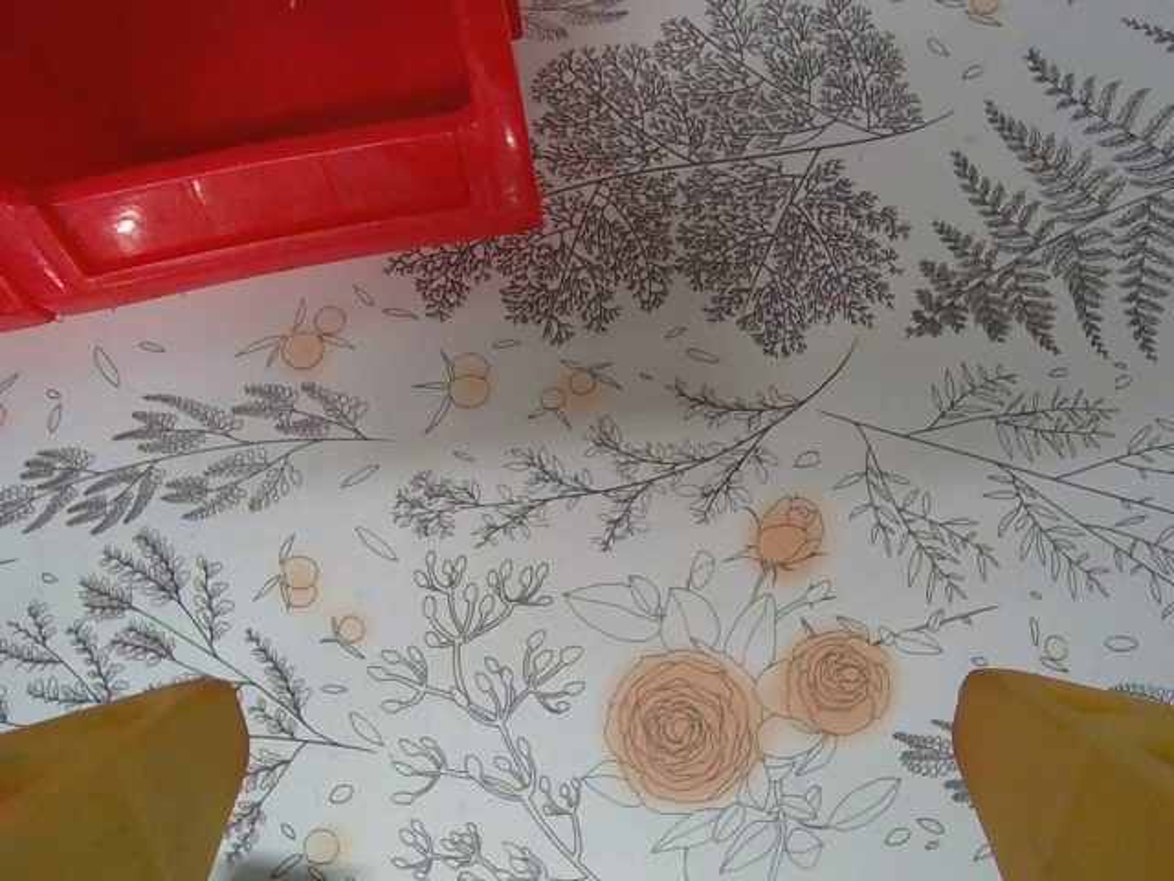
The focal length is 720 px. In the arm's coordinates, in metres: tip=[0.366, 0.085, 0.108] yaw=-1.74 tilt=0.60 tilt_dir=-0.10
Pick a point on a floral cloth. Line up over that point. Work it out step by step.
Floral cloth: pixel (597, 542)
Going straight down, the gripper lands at: (613, 634)
Error right in the image ≈ -0.004 m
Error up in the image ≈ 0.024 m
Image right, in the arm's axes = (cos(yaw), sin(yaw)) = (cos(-1.74), sin(-1.74)) = (-0.168, -0.986)
Image up, in the arm's axes = (-sin(yaw), cos(yaw)) = (0.986, -0.168)
Move = error right × image right + error up × image up = -0.004 × (-0.168, -0.986) + 0.024 × (0.986, -0.168) = (0.024, 0.000) m
Goal = tip + move = (0.366, 0.085) + (0.024, 0.000) = (0.390, 0.085) m
Length of the move = √(0.024² + 0.000²) = 0.024 m
Already lined up (within 0.02 m)? 0.024 ≥ 0.02, so no
